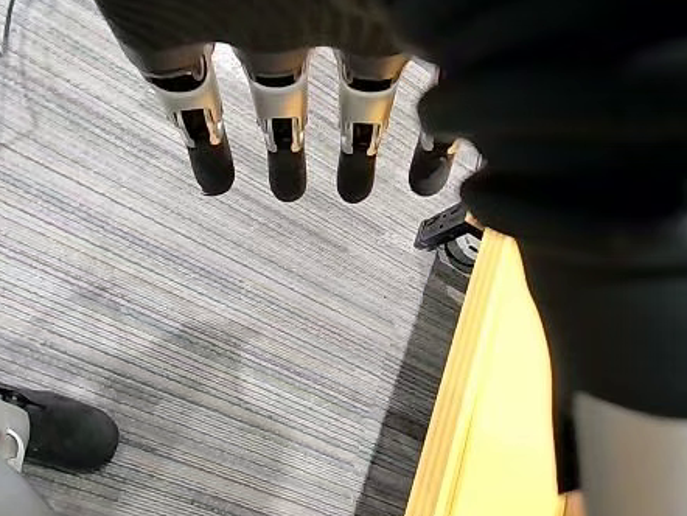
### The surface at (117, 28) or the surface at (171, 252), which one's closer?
The surface at (117, 28) is closer.

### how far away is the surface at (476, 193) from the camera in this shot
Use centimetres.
6.6 centimeters.

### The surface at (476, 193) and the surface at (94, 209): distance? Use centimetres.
Roughly 55.0 centimeters.

